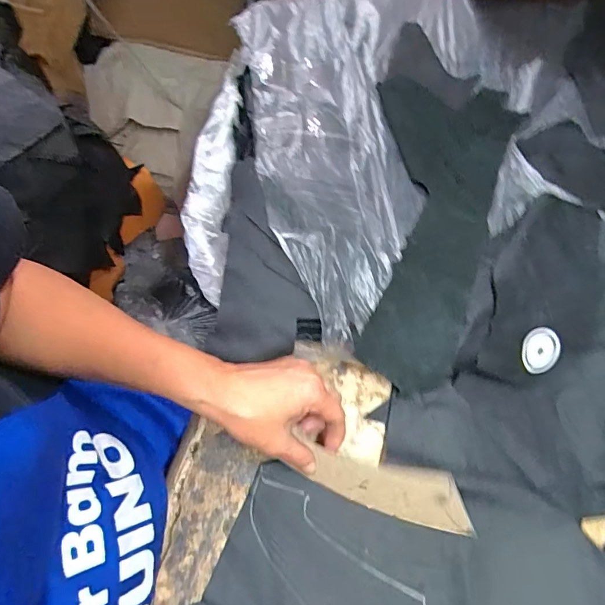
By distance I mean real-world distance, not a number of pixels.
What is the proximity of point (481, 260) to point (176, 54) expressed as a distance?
997 mm

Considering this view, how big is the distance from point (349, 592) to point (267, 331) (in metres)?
0.220

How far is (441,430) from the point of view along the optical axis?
38.6 centimetres

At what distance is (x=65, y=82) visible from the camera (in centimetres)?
114.8

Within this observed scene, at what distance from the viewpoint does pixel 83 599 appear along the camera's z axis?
0.860 ft

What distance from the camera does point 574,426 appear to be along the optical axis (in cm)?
39.9

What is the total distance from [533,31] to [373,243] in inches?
11.91

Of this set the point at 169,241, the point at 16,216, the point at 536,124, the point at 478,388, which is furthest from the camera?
the point at 169,241

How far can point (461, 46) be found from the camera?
48.0 cm

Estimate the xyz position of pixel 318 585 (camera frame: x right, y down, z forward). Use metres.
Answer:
(0.013, 0.223, 0.344)

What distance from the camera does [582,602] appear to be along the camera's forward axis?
0.323m

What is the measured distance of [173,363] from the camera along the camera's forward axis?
0.326m

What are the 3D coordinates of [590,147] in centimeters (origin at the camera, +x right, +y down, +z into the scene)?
(28.3, -15.1, 43.2)

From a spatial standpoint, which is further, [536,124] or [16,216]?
[16,216]

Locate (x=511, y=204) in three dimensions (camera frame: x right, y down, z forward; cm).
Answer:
(19.7, -9.2, 41.6)

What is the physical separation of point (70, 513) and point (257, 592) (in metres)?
0.159

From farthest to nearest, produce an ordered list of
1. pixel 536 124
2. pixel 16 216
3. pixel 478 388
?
1. pixel 16 216
2. pixel 536 124
3. pixel 478 388

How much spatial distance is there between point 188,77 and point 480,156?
94.0 centimetres

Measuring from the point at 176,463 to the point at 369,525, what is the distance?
6.75 inches

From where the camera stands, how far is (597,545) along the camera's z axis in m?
0.358

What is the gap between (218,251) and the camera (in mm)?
444
